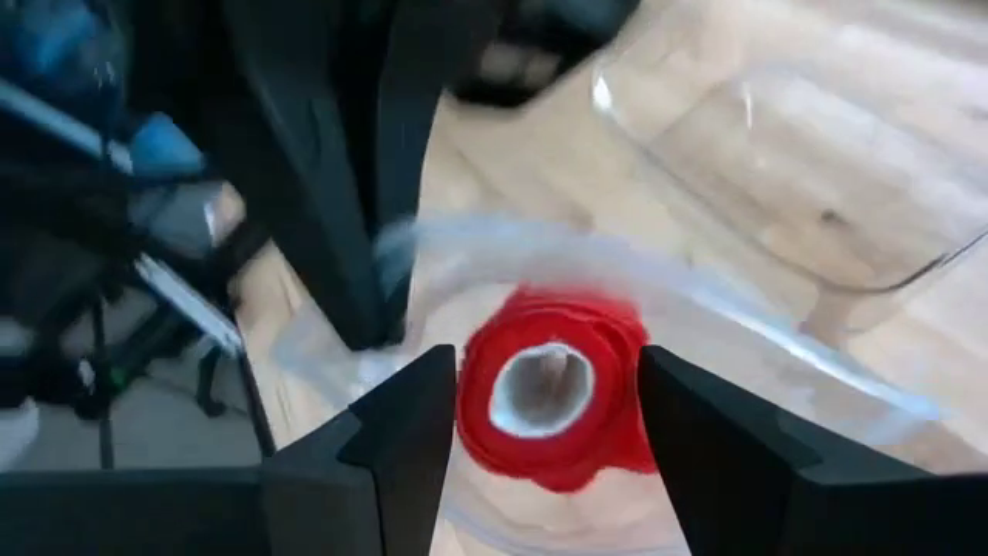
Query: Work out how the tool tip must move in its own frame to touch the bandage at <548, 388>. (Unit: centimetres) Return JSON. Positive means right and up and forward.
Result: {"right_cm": -0.1, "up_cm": -0.3, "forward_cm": -0.4}
